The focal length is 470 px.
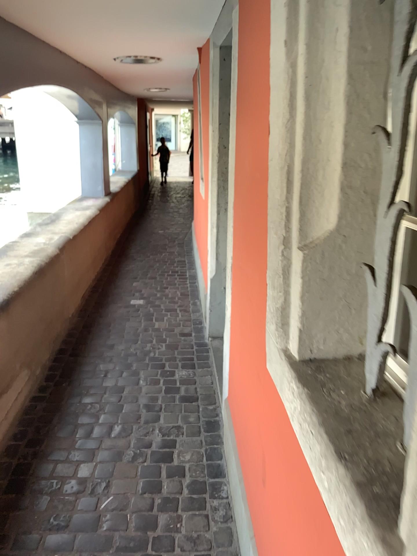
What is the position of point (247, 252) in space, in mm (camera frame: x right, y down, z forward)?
(125, -63, 1461)

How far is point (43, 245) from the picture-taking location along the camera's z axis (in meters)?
3.31

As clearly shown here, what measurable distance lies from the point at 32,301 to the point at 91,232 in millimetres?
1808

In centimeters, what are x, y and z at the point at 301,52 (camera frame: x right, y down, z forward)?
(18, -42, 88)

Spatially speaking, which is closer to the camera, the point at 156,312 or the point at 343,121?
the point at 343,121

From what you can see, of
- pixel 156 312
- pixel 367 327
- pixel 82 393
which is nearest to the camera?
pixel 367 327

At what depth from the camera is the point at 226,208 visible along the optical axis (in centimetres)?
293

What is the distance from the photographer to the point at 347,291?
99 centimetres

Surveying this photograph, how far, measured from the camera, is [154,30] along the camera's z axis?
2.76 m

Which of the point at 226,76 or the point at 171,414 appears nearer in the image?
the point at 171,414

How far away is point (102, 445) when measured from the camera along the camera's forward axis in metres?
2.22

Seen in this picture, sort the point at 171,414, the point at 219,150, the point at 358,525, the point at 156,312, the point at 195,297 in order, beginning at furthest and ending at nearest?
the point at 195,297 → the point at 156,312 → the point at 219,150 → the point at 171,414 → the point at 358,525

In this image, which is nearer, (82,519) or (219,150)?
(82,519)

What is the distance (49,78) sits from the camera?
3125 mm

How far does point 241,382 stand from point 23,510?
40.8 inches

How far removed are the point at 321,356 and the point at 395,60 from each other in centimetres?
60

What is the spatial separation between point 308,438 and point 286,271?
35 centimetres

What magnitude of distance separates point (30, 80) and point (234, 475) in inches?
95.5

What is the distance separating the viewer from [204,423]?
2.40 m

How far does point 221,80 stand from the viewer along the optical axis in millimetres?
2754

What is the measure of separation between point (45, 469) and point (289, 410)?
150 centimetres

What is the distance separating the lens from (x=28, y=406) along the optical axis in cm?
248

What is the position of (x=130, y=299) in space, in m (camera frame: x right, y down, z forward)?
(-0.67, 0.24, 4.04)
